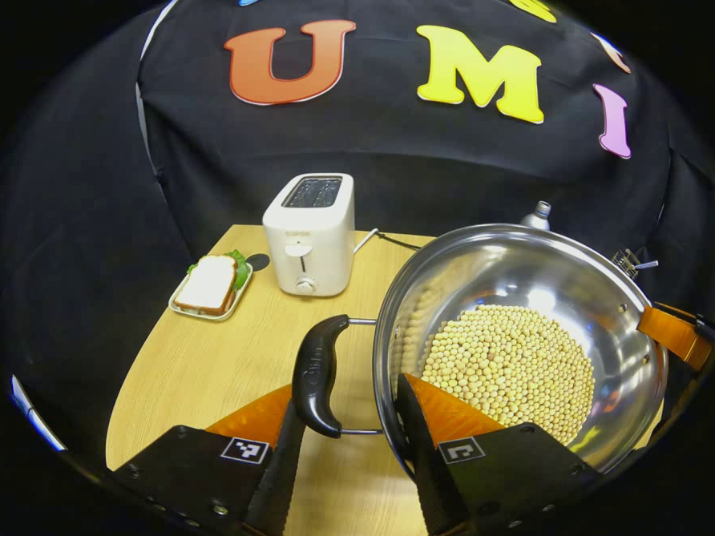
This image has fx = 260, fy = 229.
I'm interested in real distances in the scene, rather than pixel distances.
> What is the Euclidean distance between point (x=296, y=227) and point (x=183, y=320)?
~272 millimeters
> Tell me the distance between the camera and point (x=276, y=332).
~355 millimeters
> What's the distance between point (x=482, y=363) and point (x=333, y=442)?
~198 millimeters
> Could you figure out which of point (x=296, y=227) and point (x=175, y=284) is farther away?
point (x=175, y=284)
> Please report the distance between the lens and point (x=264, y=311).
~385 millimeters
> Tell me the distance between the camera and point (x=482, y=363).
~177 millimeters
